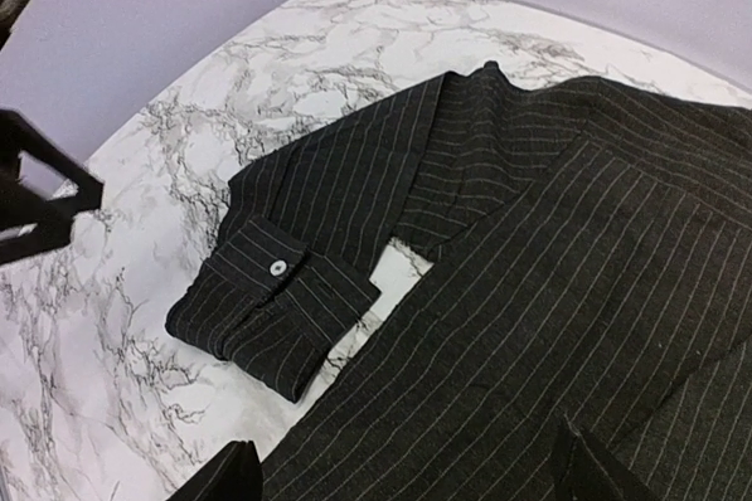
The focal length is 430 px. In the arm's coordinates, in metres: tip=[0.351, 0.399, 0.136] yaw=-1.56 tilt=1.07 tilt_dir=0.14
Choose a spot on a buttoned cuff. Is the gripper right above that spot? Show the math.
Buttoned cuff: pixel (270, 305)
Going straight down, the gripper lands at: (449, 486)
Offset right in the image ≈ -0.101 m
Offset up in the image ≈ 0.106 m
Image right, in the arm's axes = (cos(yaw), sin(yaw)) = (cos(-1.56), sin(-1.56)) = (0.011, -1.000)
Image up, in the arm's axes = (-sin(yaw), cos(yaw)) = (1.000, 0.011)
Move = offset right * image right + offset up * image up = -0.101 * (0.011, -1.000) + 0.106 * (1.000, 0.011) = (0.105, 0.102) m
Target = tip + move = (0.351, 0.399) + (0.105, 0.102) = (0.456, 0.501) m
Length of the move = sqrt(0.105^2 + 0.102^2) = 0.146 m
Lined up (within 0.02 m)? 0.146 >= 0.02, so no
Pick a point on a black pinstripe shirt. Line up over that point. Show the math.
Black pinstripe shirt: pixel (611, 229)
Going straight down, the gripper lands at: (449, 486)
Offset right in the image ≈ 0.109 m
Offset up in the image ≈ 0.133 m
Image right, in the arm's axes = (cos(yaw), sin(yaw)) = (cos(-1.56), sin(-1.56)) = (0.011, -1.000)
Image up, in the arm's axes = (-sin(yaw), cos(yaw)) = (1.000, 0.011)
Move = offset right * image right + offset up * image up = 0.109 * (0.011, -1.000) + 0.133 * (1.000, 0.011) = (0.134, -0.108) m
Target = tip + move = (0.351, 0.399) + (0.134, -0.108) = (0.485, 0.291) m
Length of the move = sqrt(0.134^2 + (-0.108)^2) = 0.172 m
Already lined up (within 0.02 m)? 0.172 >= 0.02, so no
